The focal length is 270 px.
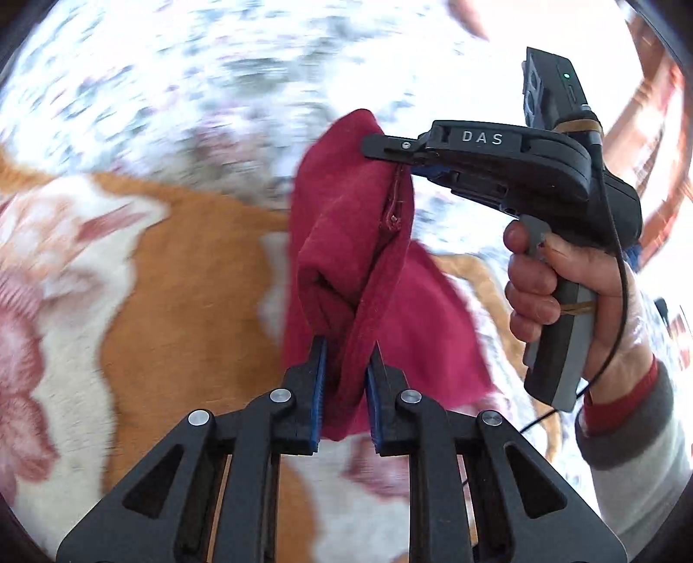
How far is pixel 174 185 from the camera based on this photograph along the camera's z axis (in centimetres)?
29.5

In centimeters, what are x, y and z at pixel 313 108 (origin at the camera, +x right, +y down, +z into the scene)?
(-4.1, -24.4, 31.3)

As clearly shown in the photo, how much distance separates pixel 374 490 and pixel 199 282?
0.25 m

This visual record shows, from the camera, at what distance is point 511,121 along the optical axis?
1.411 feet

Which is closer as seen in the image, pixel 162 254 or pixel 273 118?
pixel 162 254

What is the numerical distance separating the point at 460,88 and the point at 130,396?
62.3cm

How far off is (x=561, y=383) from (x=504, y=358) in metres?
0.33

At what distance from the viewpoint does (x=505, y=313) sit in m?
0.46

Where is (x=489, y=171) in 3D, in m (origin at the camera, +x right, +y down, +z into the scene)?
(0.073, -0.056, 0.111)

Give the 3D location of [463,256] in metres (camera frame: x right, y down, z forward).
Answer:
(0.260, -0.059, 0.536)

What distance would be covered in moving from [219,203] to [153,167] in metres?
0.11

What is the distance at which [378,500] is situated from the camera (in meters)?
0.17

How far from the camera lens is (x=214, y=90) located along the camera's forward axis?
9.72 inches

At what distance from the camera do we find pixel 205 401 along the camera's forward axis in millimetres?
170

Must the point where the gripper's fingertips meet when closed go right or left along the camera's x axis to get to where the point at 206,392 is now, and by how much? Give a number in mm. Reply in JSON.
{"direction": "left", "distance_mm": 105}

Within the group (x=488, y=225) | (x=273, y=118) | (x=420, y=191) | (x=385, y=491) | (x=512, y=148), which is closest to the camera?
(x=512, y=148)

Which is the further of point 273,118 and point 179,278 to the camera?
point 273,118

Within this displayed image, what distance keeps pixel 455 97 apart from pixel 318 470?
57.7 centimetres

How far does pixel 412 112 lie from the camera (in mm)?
373

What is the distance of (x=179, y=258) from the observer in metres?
0.24

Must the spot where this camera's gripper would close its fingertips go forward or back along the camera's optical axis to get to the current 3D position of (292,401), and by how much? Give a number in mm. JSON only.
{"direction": "back", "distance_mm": 57}

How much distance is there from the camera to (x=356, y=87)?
1.055 feet

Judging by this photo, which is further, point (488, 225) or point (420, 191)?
point (488, 225)

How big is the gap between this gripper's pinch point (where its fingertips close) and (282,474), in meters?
0.12

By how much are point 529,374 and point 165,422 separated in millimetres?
248

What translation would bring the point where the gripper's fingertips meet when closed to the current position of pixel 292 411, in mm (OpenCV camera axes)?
(-15, 3, -58)

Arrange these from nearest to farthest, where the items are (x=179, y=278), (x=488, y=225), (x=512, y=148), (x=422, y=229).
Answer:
(x=512, y=148) → (x=179, y=278) → (x=422, y=229) → (x=488, y=225)
